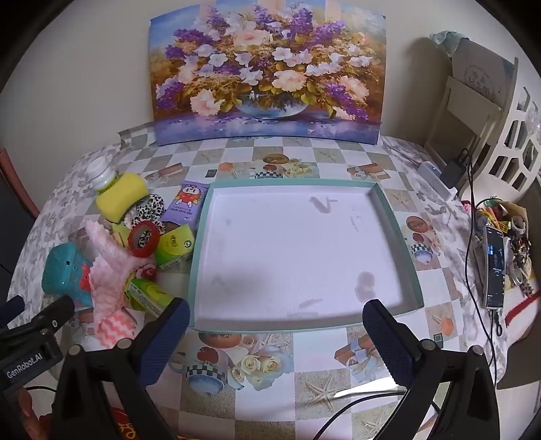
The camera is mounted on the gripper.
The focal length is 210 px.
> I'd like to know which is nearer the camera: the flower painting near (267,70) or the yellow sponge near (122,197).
The yellow sponge is nearer.
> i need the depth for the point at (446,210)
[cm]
34.8 centimetres from the camera.
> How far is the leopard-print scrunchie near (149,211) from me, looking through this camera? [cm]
It's roughly 30.1 centimetres from the lens.
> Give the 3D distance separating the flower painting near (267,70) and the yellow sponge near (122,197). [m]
Straight line: 0.407 metres.
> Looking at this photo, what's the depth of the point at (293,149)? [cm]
Depth: 43.5 centimetres.
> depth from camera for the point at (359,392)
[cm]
Depth: 18.1 centimetres.
